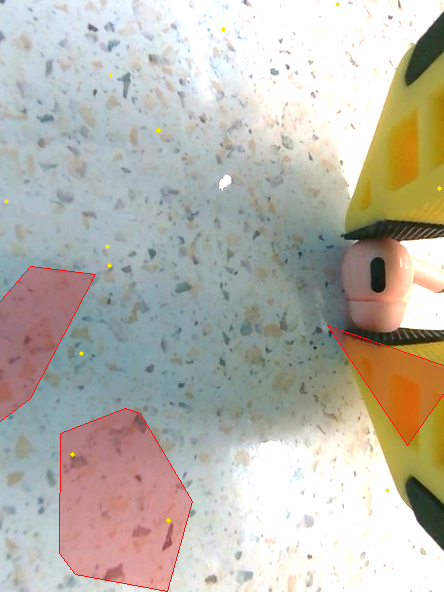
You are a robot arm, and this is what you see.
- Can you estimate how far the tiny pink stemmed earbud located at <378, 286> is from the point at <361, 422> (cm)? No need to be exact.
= 3
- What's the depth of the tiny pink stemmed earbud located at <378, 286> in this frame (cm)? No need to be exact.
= 8
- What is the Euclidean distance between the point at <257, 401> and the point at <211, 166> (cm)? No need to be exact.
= 5
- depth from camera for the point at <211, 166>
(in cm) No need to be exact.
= 8
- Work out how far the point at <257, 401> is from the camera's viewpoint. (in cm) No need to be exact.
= 8
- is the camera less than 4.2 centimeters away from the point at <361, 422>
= no
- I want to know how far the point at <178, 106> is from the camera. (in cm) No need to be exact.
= 8
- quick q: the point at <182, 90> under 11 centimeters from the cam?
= yes
